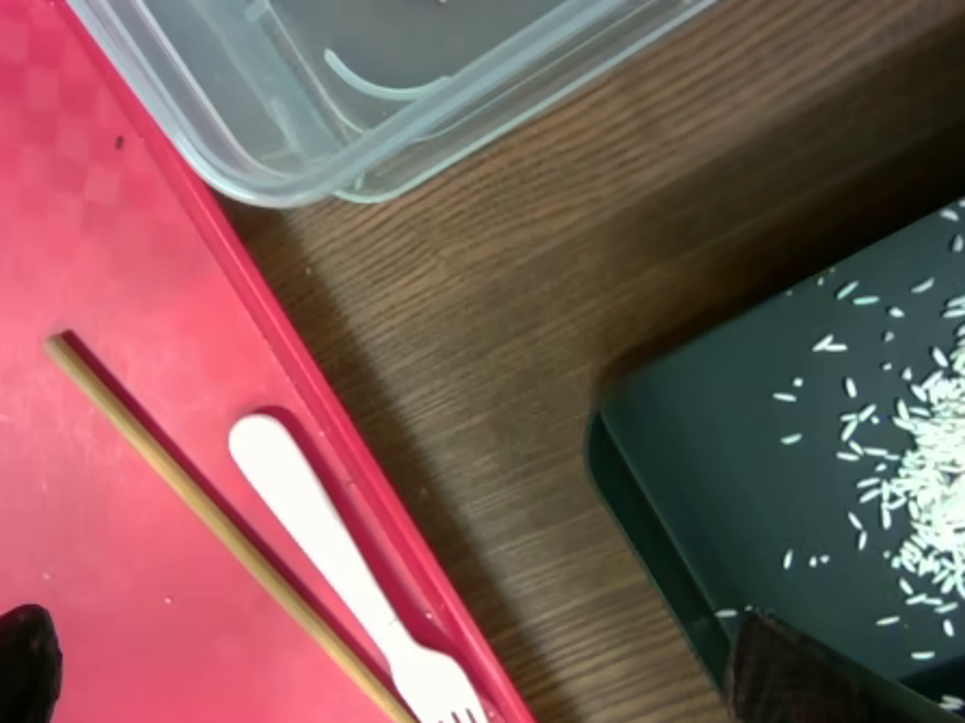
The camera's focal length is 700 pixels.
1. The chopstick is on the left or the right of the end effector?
left
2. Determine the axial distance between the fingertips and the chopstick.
16.0 centimeters
